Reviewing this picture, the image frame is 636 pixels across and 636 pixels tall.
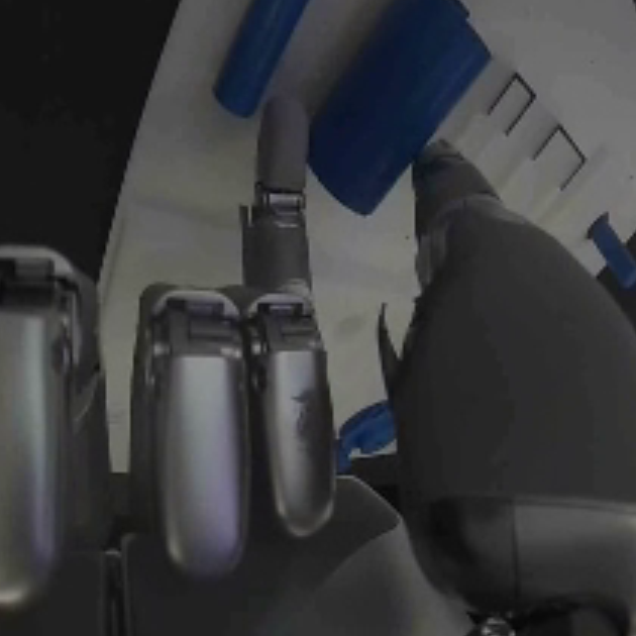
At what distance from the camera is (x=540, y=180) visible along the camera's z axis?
0.173 meters

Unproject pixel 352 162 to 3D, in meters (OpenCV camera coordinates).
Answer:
(0.011, -0.038, 0.121)

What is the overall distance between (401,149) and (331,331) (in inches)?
4.28

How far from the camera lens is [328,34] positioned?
115mm

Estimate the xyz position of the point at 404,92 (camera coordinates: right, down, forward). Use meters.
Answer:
(0.025, -0.052, 0.108)

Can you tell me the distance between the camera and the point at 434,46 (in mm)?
101

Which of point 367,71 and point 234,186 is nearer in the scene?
point 367,71

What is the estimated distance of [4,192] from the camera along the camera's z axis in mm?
120

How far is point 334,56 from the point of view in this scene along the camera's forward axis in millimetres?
121

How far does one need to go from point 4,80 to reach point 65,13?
0.028 m

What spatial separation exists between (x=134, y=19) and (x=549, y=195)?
193 mm

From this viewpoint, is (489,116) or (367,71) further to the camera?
(489,116)

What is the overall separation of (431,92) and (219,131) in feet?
0.229

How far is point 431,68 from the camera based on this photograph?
0.340ft

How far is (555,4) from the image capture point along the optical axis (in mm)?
126

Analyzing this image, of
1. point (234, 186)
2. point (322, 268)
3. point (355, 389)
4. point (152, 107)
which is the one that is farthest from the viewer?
point (355, 389)

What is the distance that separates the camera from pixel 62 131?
4.44 inches

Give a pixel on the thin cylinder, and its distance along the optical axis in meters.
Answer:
[277, 13], 0.094 meters
